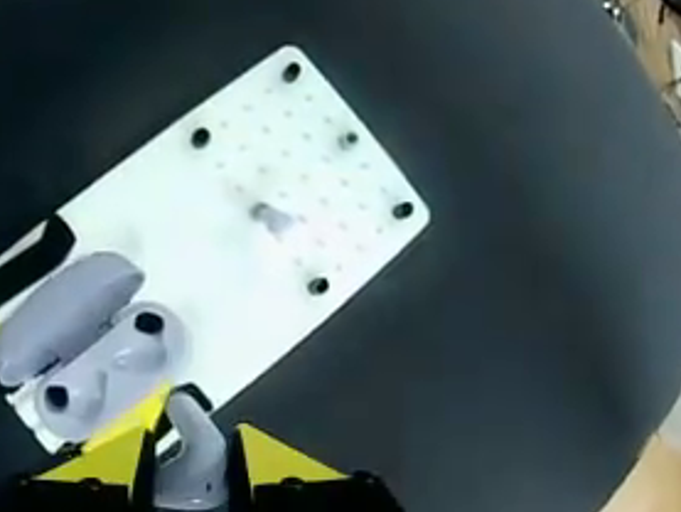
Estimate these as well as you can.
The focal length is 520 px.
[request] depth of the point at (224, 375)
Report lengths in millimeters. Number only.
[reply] 312
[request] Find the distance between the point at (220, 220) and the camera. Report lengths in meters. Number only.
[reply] 0.319
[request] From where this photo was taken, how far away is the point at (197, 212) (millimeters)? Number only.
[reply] 314
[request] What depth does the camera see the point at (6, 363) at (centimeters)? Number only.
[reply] 11.0
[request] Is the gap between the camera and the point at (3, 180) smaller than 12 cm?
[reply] No.
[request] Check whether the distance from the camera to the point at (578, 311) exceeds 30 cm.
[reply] Yes.
